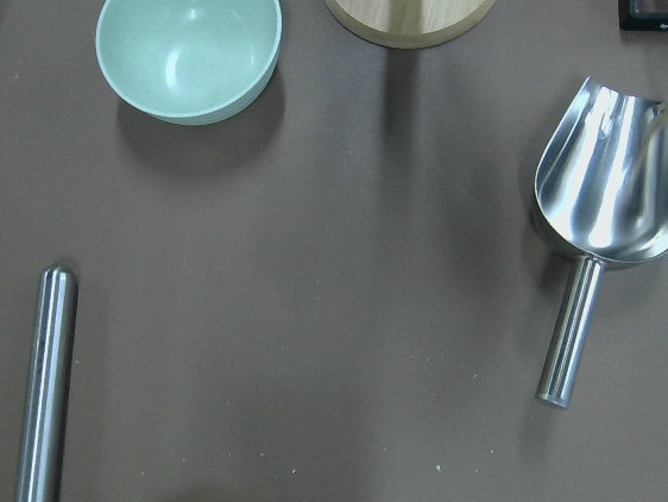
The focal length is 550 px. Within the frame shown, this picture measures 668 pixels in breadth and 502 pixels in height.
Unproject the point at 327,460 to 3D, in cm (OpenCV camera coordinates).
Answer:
(-0.4, 14.2, 37.3)

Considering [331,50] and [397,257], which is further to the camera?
[331,50]

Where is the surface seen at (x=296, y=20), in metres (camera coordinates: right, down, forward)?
(-0.030, -0.186, 0.443)

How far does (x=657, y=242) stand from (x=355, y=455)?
0.782 ft

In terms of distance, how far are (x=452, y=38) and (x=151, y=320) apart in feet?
1.027

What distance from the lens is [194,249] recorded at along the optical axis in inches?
16.13

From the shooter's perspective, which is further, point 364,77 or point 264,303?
point 364,77

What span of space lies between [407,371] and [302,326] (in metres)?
0.079

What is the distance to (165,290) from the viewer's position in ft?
1.329

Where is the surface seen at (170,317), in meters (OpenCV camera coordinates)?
(-0.120, 0.048, 0.401)

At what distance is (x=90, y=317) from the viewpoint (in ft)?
1.329

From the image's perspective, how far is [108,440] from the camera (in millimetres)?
386

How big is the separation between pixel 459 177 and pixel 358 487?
0.749ft

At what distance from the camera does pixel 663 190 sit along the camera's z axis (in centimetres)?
36.4

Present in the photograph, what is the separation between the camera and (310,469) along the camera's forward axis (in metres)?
0.373

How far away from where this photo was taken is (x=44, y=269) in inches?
16.33

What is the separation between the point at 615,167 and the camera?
1.241 feet

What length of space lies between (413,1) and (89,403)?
1.264 ft

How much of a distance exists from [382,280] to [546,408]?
0.138 metres

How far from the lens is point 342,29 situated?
1.438ft

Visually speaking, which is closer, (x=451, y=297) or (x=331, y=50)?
(x=451, y=297)
